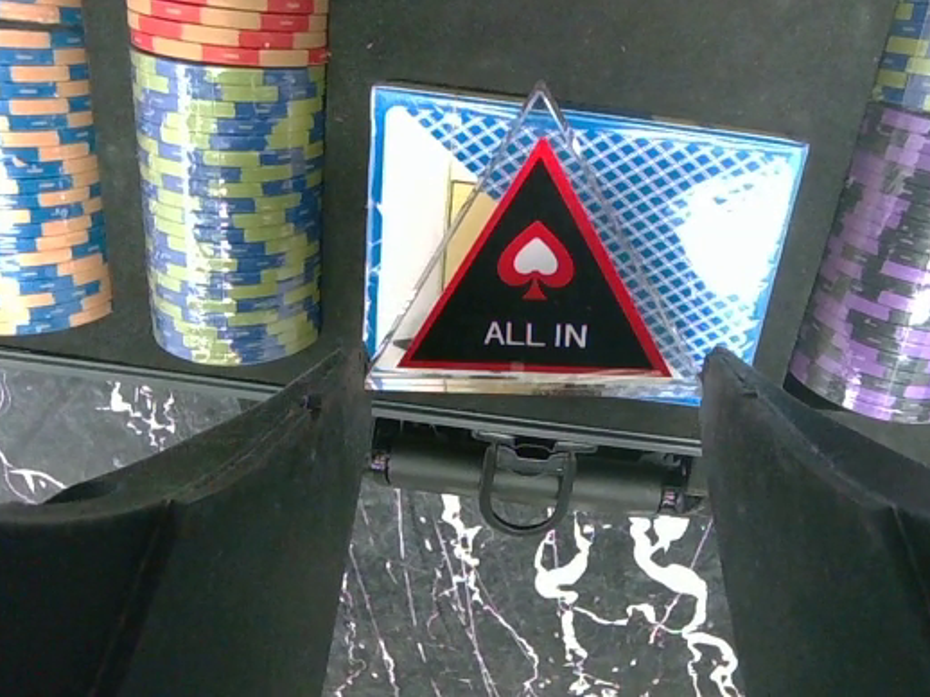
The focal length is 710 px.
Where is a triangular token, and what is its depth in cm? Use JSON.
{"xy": [534, 302], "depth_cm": 12.9}
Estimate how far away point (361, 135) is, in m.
0.154
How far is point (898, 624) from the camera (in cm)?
6.7
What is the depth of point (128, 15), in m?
0.136
